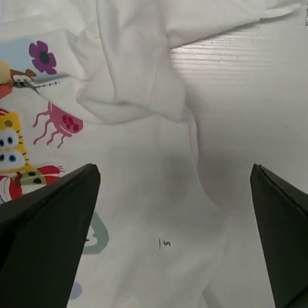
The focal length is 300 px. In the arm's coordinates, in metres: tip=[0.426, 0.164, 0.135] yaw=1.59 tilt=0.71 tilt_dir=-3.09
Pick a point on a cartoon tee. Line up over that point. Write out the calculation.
Cartoon tee: at (134, 65)
Spot straight below the gripper: (185, 133)
Error right in the image ≈ -0.042 m
Error up in the image ≈ 0.059 m
Image right, in the arm's axes = (cos(yaw), sin(yaw)) = (cos(1.59), sin(1.59)) = (-0.019, 1.000)
Image up, in the arm's axes = (-sin(yaw), cos(yaw)) = (-1.000, -0.019)
Move = error right × image right + error up × image up = -0.042 × (-0.019, 1.000) + 0.059 × (-1.000, -0.019) = (-0.058, -0.043) m
New position = tip + move = (0.426, 0.164) + (-0.058, -0.043) = (0.368, 0.121) m
Distance to move = √((-0.058)² + (-0.043)²) = 0.072 m
Lined up before the move (within 0.02 m)? 0.072 ≥ 0.02, so no
